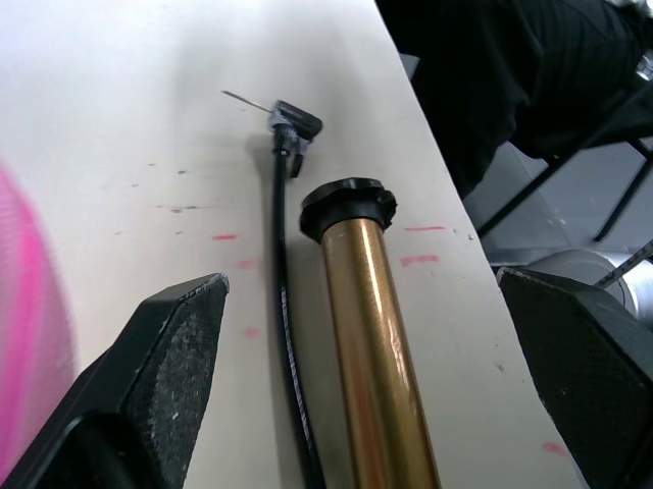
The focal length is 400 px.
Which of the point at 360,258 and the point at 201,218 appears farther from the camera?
the point at 201,218

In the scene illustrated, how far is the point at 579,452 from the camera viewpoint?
0.242ft

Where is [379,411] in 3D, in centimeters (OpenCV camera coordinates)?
(1.6, 5.4, 13.6)

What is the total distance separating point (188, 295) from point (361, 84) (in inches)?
10.04

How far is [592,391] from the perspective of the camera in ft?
0.228

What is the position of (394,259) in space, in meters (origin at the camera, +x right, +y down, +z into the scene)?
(0.031, 0.005, 0.199)

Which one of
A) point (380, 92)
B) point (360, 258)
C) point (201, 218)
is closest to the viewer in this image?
point (360, 258)

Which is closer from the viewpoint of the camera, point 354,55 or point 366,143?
point 366,143

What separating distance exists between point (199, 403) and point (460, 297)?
13.9 cm

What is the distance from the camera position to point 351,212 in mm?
180

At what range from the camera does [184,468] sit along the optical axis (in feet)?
0.234

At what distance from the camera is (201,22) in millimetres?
332

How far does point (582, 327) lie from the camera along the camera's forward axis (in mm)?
72

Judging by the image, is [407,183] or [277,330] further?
[407,183]

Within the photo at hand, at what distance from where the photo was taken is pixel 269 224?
0.208 m

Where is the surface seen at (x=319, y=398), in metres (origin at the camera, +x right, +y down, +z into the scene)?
(-0.004, 0.057, 0.155)

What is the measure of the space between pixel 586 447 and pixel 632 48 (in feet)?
3.299

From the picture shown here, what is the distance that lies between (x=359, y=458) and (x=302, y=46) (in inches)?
11.74

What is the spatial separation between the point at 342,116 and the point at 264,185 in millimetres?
80

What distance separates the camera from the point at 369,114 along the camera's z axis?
269 mm

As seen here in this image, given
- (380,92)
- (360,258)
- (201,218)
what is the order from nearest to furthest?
(360,258), (201,218), (380,92)

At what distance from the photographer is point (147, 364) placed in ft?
0.200

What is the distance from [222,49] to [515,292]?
0.976 ft
